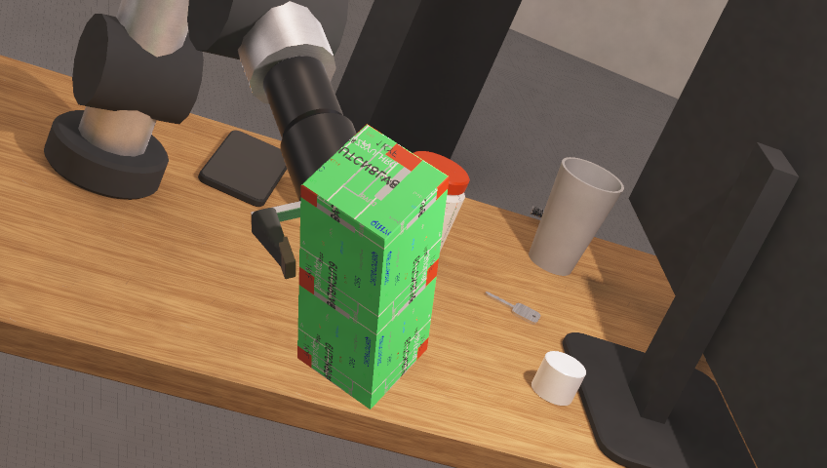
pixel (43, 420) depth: 2.38 metres
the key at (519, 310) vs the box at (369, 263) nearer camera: The box
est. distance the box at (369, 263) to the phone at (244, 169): 0.68 metres
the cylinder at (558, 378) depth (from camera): 1.62 metres
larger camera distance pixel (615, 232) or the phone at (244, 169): Pixel (615, 232)
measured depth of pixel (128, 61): 1.59 metres
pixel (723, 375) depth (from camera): 1.58 metres
